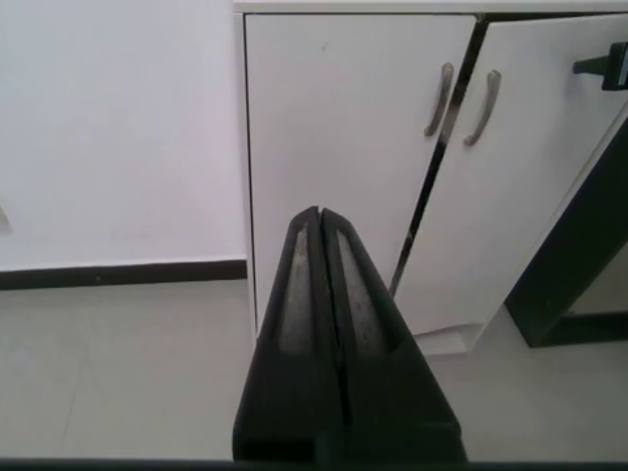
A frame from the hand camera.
Q: From where this photo was taken, how far away is the spot at column 90, row 234?
A: About 109.4 cm.
Q: Is the camera closer to the spot at column 550, row 202 than to the spot at column 458, row 359? (Y/N)
A: Y
Q: So which is further, the spot at column 395, row 152 or the spot at column 580, row 376?
A: Farther: the spot at column 580, row 376
Q: The spot at column 126, row 47 — depth?
A: Depth: 78.7 cm.
Q: i need the depth for the spot at column 469, row 233
A: I'd estimate 82.1 cm.
Q: what is distance between the spot at column 458, row 359 and the spot at column 126, row 47
A: ~108.9 cm
